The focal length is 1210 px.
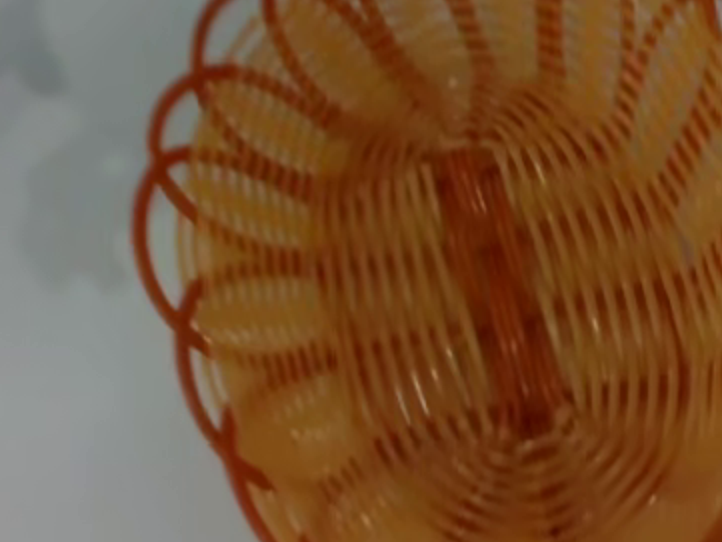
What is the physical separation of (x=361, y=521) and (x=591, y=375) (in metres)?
0.058

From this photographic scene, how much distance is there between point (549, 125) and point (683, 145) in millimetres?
34

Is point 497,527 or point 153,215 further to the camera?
point 153,215

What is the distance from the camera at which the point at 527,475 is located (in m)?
0.254

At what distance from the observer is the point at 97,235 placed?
0.340 metres

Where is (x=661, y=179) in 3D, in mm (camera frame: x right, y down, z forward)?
(68, -21, 272)

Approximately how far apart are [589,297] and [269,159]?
0.269 feet

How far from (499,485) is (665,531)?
0.036 m

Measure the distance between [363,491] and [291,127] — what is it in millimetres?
90

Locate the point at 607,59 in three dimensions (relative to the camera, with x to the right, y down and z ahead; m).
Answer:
(0.059, -0.051, 0.288)

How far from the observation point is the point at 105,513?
11.62 inches

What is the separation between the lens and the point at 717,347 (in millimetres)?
251

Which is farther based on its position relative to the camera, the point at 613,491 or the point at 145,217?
the point at 145,217

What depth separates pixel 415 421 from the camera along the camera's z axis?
0.263m

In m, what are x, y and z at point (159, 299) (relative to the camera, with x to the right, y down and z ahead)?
(-0.051, 0.007, 0.317)

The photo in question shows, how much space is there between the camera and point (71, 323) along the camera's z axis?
327 millimetres

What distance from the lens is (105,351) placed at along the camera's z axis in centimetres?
32.0

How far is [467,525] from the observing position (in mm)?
252

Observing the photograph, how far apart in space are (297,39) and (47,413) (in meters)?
0.113

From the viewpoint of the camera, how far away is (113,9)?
1.260 ft
